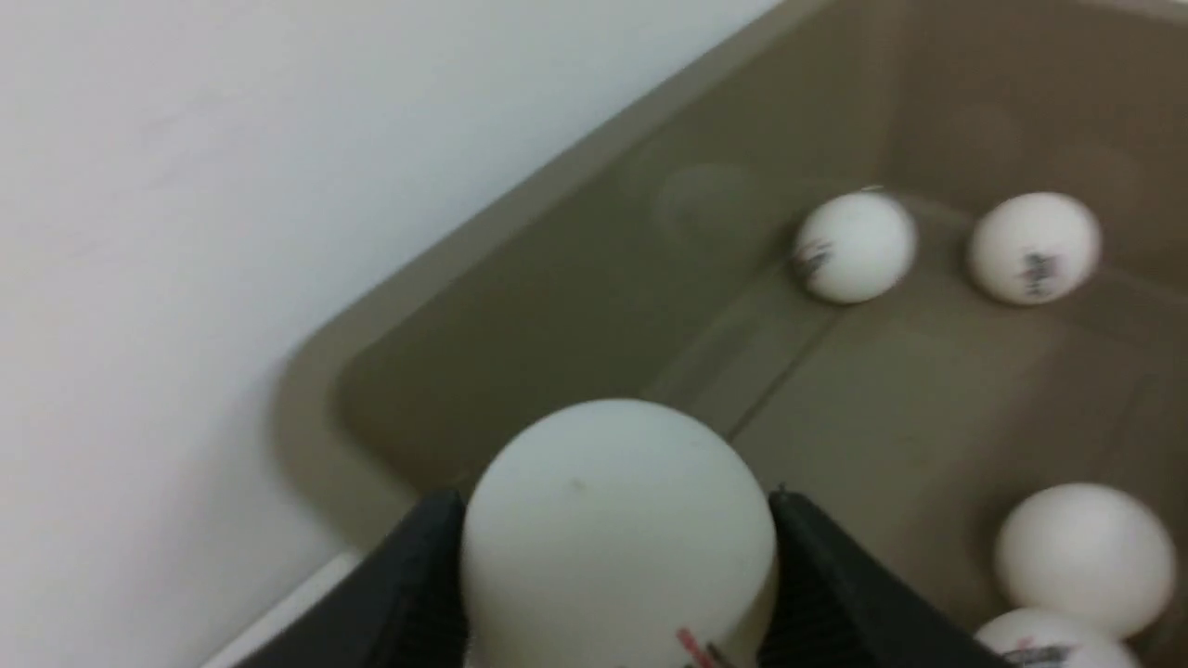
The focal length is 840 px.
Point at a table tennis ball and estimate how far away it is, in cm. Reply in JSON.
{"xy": [620, 532], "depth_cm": 9.7}
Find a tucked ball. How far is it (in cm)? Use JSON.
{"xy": [1037, 638], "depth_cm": 20.0}
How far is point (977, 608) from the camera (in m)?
0.243
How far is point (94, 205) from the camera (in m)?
0.162
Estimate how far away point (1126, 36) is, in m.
0.270
